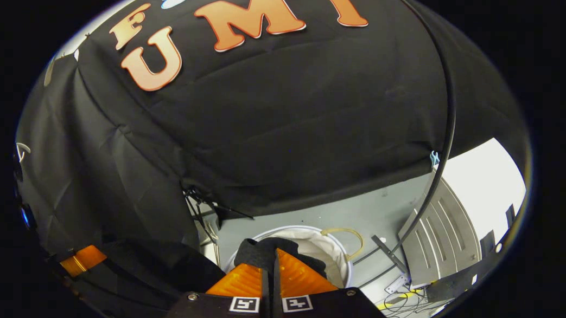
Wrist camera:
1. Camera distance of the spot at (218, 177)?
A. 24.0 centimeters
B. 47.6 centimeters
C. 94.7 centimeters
C
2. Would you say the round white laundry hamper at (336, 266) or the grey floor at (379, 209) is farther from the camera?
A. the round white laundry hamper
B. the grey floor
B
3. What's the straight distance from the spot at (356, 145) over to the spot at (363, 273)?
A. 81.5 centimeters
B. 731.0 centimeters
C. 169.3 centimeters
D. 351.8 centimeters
A
